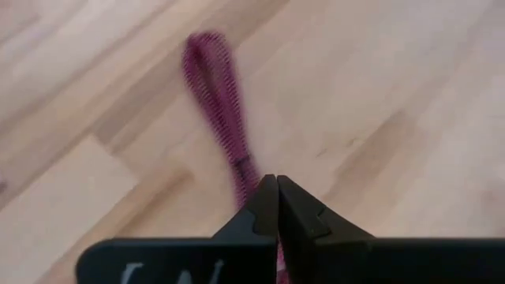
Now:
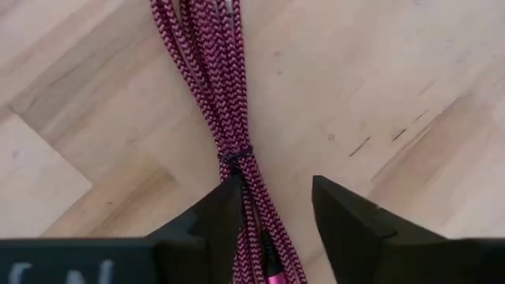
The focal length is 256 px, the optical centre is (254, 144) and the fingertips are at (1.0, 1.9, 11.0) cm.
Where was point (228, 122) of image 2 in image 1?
[233, 137]
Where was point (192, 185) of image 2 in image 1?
[207, 183]
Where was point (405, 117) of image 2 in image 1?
[355, 130]
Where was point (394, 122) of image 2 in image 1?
[348, 132]
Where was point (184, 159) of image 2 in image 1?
[201, 164]
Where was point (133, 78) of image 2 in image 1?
[167, 109]
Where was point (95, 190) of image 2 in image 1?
[140, 185]
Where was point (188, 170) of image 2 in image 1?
[204, 172]
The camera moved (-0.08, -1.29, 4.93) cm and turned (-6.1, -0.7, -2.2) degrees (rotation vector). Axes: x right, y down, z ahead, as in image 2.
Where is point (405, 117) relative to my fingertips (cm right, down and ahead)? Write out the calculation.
Same point in image 1: (355, 130)
Lens distortion: small
With the camera's turn undone = (355, 130) rotated by (6.1, 0.7, 2.2) degrees = (361, 106)
Shift in x = 361 - 405 = -44 px
Pixels from centre = 361 - 254 = 107 px
Depth = (focal length · move right - pixels from centre · move ahead) / shift = (256 · (-0.08) - 107 · 4.93) / (-44) = (-20.48 - 527.51) / (-44) = -547.99 / (-44) = 12.5 cm
Right of the camera = (x - centre x) · depth / focal length = (405 - 254) · 12.5 / 256 = 7.4 cm
Down from the camera = (y - centre y) · depth / focal length = (117 - 144) · 12.5 / 256 = -1.3 cm
From the fingertips = (right, down, depth) - fingertips = (7.4, -1.3, 12.5) - (1.0, 1.9, 11.0) = (6.4, -3.2, 1.5) cm
Between the fingers? no
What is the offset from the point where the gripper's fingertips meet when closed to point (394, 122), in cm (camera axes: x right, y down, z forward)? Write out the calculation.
Same point in image 1: (348, 132)
Lens distortion: small
With the camera's turn undone = (348, 132) rotated by (6.1, 0.7, 2.2) degrees = (353, 108)
Shift in x = 353 - 394 = -41 px
Pixels from centre = 353 - 254 = 99 px
Depth = (focal length · move right - pixels from centre · move ahead) / shift = (256 · (-0.08) - 99 · 4.93) / (-41) = (-20.48 - 488.07) / (-41) = -508.55 / (-41) = 12.4 cm
Right of the camera = (x - centre x) · depth / focal length = (394 - 254) · 12.4 / 256 = 6.8 cm
Down from the camera = (y - centre y) · depth / focal length = (122 - 144) · 12.4 / 256 = -1.1 cm
From the fingertips = (right, down, depth) - fingertips = (6.8, -1.1, 12.4) - (1.0, 1.9, 11.0) = (5.8, -3.0, 1.4) cm
Between the fingers? no
